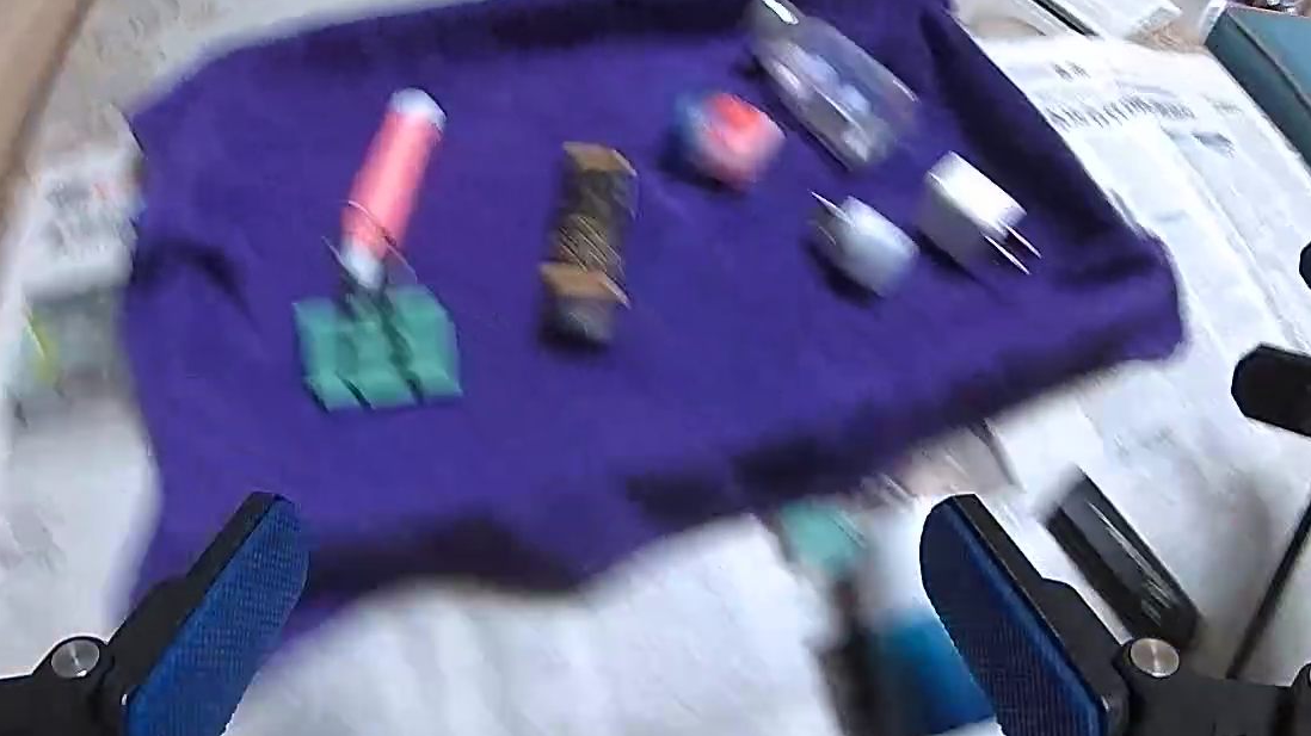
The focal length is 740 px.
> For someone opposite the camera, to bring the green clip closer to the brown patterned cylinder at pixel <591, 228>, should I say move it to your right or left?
Left
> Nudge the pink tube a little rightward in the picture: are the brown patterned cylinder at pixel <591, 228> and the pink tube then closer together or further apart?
Closer together
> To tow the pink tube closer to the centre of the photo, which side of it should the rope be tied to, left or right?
Right
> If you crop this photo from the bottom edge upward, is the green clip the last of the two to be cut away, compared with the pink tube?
No
